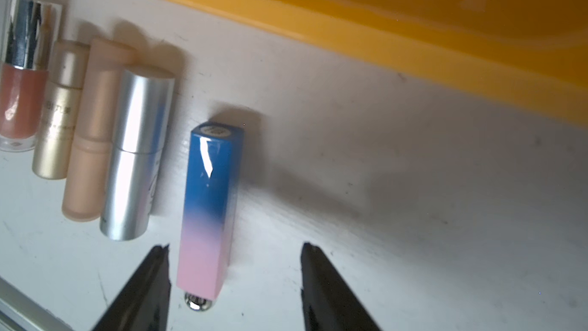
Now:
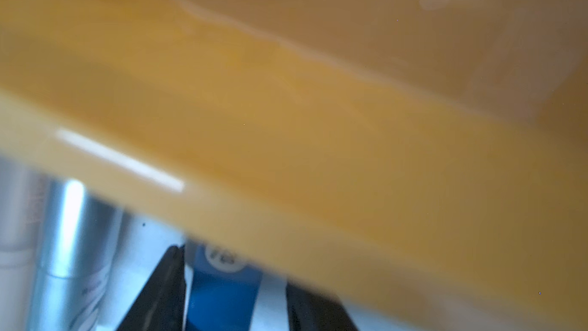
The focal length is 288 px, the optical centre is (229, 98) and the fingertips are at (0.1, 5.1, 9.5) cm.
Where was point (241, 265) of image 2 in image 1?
[227, 133]
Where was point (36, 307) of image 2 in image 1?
[110, 175]
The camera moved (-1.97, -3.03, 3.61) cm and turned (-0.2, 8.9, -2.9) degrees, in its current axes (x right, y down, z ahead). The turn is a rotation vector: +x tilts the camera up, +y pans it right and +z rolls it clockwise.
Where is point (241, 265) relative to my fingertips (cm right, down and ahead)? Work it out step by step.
In image 1: (227, 133)
Lens distortion: small
With the camera's turn undone = (227, 133) rotated by (0.2, -8.9, 2.9) degrees = (180, 131)
Disparity in y = 131 - 265 = -134 px
Pixels from centre = 131 - 98 = 33 px
Depth = (focal length × move down - pixels from centre × move ahead) / disparity = (288 × (-3.03) - 33 × 3.61) / (-134) = (-872.64 - 119.13) / (-134) = -991.77 / (-134) = 7.4 cm
Right of the camera ≈ 0.3 cm
Down from the camera ≈ 4.0 cm
From the fingertips = (right, down, depth) - fingertips = (0.3, 4.0, 7.4) - (0.1, 5.1, 9.5) = (0.2, -1.1, -2.1) cm
Between the fingers? no
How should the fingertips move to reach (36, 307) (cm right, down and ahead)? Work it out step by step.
In image 1: (110, 175)
Lens distortion: small
With the camera's turn undone = (110, 175) rotated by (0.2, -8.9, 2.9) degrees = (50, 172)
Disparity in y = 172 - 307 = -135 px
Pixels from centre = 172 - 98 = 74 px
Depth = (focal length × move down - pixels from centre × move ahead) / disparity = (288 × (-3.03) - 74 × 3.61) / (-135) = (-872.64 - 267.14) / (-135) = -1139.78 / (-135) = 8.4 cm
Right of the camera ≈ -5.7 cm
Down from the camera ≈ 5.7 cm
From the fingertips = (right, down, depth) - fingertips = (-5.7, 5.7, 8.4) - (0.1, 5.1, 9.5) = (-5.8, 0.6, -1.1) cm
Between the fingers? no
